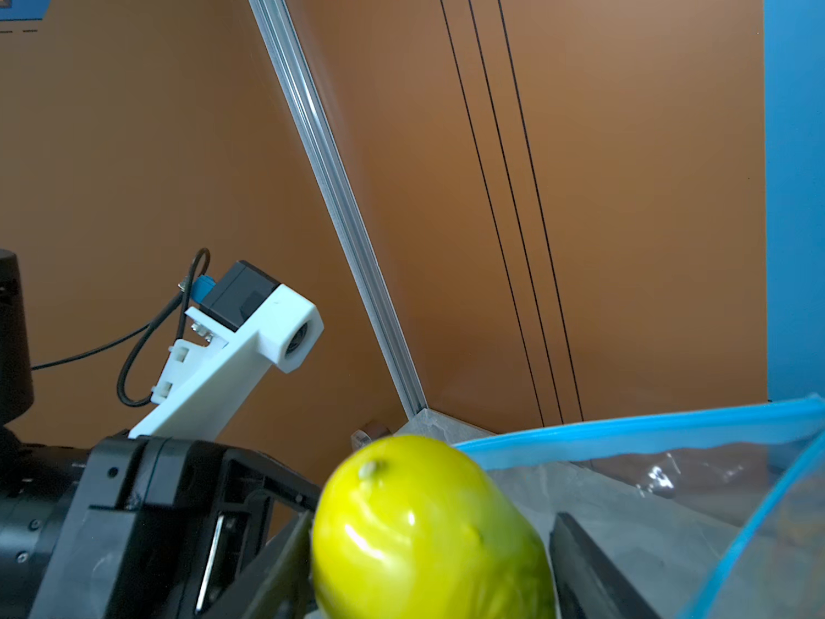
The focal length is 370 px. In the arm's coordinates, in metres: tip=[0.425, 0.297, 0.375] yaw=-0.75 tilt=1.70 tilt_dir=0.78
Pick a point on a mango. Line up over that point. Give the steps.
Mango: pixel (429, 559)
Where the gripper would land: (434, 534)
Offset right in the image ≈ 0.004 m
Offset up in the image ≈ -0.019 m
Image right, in the arm's axes = (cos(yaw), sin(yaw)) = (cos(-0.75), sin(-0.75)) = (0.732, -0.682)
Image up, in the arm's axes = (-sin(yaw), cos(yaw)) = (0.682, 0.732)
Move = offset right × image right + offset up × image up = 0.004 × (0.732, -0.682) + (-0.019) × (0.682, 0.732) = (-0.010, -0.017) m
Goal = tip + move = (0.425, 0.297) + (-0.010, -0.017) = (0.415, 0.280) m
Length of the move = √((-0.010)² + (-0.017)²) = 0.01972 m
Lined up before moving (within 0.02 m)? 0.01972 < 0.02, so yes
